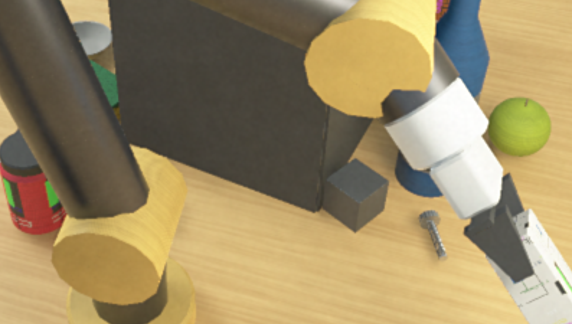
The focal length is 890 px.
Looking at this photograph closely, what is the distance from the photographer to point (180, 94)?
100.5 centimetres

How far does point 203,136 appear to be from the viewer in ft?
3.40

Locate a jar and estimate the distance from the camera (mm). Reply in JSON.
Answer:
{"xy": [28, 189], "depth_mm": 936}

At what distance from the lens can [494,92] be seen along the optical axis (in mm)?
1209

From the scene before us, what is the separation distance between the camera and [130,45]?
988 mm

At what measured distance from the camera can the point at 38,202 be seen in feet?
3.12

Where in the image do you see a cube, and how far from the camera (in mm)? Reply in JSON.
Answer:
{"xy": [355, 195], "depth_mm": 994}

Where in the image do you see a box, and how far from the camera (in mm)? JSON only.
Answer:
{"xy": [548, 285], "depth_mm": 741}

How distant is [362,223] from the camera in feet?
3.35

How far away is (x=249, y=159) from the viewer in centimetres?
102.7

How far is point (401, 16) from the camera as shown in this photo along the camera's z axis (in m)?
0.68

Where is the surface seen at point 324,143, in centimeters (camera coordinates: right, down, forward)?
(4.1, -2.0, 96.3)

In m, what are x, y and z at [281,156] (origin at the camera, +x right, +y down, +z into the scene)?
(-0.005, -0.007, 1.001)
